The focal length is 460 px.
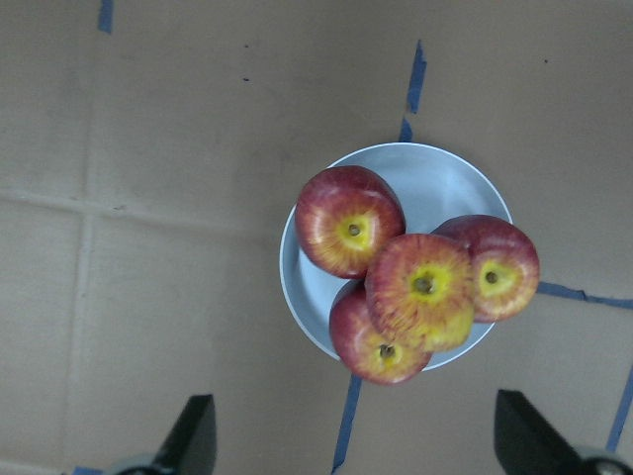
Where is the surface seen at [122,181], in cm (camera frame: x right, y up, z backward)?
(-15.1, 4.4, -35.4)

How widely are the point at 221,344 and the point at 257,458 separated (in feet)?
0.36

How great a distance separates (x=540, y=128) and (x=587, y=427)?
0.858ft

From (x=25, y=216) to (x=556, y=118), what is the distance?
0.42 meters

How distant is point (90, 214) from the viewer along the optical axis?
1.176 ft

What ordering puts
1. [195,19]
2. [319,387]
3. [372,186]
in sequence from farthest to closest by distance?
[319,387] → [195,19] → [372,186]

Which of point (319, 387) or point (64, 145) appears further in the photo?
point (319, 387)

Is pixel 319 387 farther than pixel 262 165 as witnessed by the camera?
Yes

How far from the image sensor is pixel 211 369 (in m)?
0.38

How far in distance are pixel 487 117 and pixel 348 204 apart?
0.14m

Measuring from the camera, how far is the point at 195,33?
1.102 feet

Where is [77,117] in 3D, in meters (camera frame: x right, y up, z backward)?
(-0.181, 0.092, -0.345)

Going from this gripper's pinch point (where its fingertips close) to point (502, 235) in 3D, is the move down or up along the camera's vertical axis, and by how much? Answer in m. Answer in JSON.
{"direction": "up", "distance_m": 0.060}

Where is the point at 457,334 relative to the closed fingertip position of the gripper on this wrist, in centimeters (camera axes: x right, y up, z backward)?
(6.1, 0.8, -8.0)

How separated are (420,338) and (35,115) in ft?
1.05

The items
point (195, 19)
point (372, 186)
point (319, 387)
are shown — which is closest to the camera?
point (372, 186)

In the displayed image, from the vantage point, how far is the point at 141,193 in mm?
356

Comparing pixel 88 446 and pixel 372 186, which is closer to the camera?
pixel 372 186

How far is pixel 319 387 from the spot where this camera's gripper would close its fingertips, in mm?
238

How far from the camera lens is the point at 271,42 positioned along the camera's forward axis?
338 millimetres

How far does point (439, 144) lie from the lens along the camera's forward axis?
1.159ft

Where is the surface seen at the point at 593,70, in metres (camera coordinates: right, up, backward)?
(0.209, 0.128, -0.346)

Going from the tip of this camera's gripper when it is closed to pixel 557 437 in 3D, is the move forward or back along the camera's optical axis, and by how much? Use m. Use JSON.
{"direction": "back", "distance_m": 0.045}

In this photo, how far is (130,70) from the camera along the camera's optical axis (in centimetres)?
34.0

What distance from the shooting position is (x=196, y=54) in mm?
339

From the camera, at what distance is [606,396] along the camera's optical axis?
0.39 meters
